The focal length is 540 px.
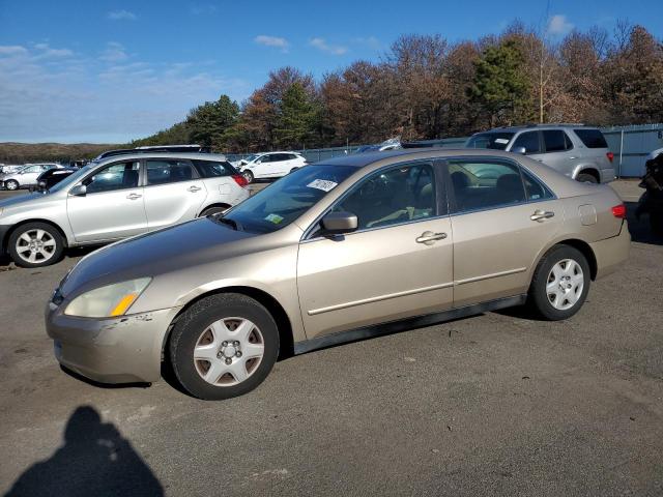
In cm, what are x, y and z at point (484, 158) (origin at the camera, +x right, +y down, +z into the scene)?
(128, -75, 455)

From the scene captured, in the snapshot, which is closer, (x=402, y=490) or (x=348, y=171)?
(x=402, y=490)

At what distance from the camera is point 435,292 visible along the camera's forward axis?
13.5 ft

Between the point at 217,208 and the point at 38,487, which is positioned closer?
the point at 38,487

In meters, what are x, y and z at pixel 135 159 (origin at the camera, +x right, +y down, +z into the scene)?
(-3.15, -1.42, 8.68)

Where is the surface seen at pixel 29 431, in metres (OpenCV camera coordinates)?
(-1.83, 1.11, 3.27)

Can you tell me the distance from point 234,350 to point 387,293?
1163mm

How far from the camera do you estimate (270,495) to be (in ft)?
8.48

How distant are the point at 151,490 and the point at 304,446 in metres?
0.81

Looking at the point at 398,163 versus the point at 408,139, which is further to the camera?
the point at 408,139

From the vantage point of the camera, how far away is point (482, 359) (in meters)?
4.04

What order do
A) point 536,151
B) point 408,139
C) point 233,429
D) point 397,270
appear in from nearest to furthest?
1. point 233,429
2. point 397,270
3. point 536,151
4. point 408,139

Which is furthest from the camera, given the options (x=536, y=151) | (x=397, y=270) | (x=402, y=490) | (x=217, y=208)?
(x=536, y=151)

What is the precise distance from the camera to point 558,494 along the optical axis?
8.23 feet

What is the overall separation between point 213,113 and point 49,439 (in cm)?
7317

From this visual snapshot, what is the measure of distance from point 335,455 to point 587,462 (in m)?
1.29

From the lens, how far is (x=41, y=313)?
5.83 metres

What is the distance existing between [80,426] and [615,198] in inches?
189

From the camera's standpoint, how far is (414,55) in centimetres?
4941

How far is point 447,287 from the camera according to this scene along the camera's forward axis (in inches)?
163

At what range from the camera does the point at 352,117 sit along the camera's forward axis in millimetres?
51938

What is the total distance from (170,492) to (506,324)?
319cm

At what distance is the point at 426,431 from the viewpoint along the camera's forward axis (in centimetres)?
309
